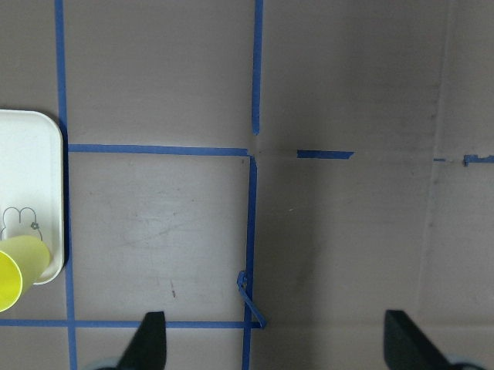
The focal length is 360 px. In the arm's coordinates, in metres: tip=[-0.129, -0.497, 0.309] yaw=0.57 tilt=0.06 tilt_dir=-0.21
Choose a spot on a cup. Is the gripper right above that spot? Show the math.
Cup: at (25, 254)
Going straight down, the gripper lands at: (248, 195)
Gap right in the picture ≈ -0.261 m
Gap up in the picture ≈ -0.055 m
Picture right, in the arm's axes = (cos(yaw), sin(yaw)) = (cos(0.57), sin(0.57)) = (0.842, 0.540)
Picture up, in the arm's axes = (-sin(yaw), cos(yaw)) = (-0.540, 0.842)
Move = gap right × picture right + gap up × picture up = -0.261 × (0.842, 0.540) + (-0.055) × (-0.540, 0.842) = (-0.190, -0.187) m
Goal = tip + move = (-0.129, -0.497) + (-0.190, -0.187) = (-0.319, -0.684) m
Distance to move = √((-0.190)² + (-0.187)²) = 0.267 m
Lined up (within 0.02 m)? 0.267 ≥ 0.02, so no
